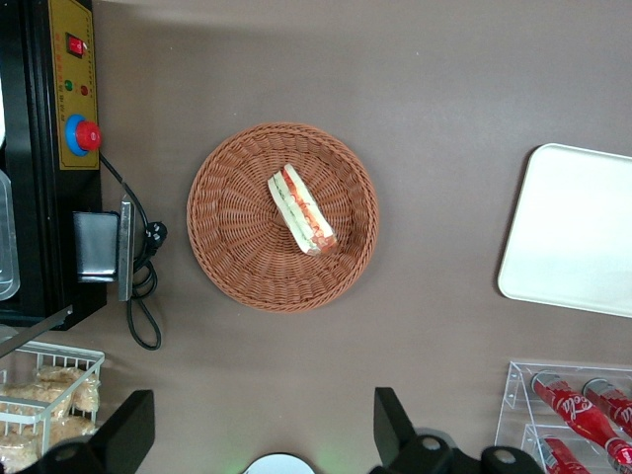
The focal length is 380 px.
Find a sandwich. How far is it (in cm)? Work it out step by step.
Pixel: (301, 210)
Opposite edges: (284, 221), (315, 202)
Size in the image = √((315 − 284)² + (221 − 202)²) = 36 px
Actual size ≈ 5.1 cm
Distance from the camera = focal length × actual size / size in the image = 380 × 5.1 / 36 = 53.8 cm
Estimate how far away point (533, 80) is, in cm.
60.0
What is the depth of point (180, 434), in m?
0.70
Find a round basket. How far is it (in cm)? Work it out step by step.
Pixel: (228, 237)
Opposite edges: (187, 218), (378, 218)
Size in the image = 378 − 187 = 191 px
Actual size ≈ 29.4 cm
Distance from the camera = focal length × actual size / size in the image = 380 × 29.4 / 191 = 58.5 cm
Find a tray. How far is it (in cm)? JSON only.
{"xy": [578, 237], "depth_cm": 64.1}
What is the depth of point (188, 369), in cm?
68.1
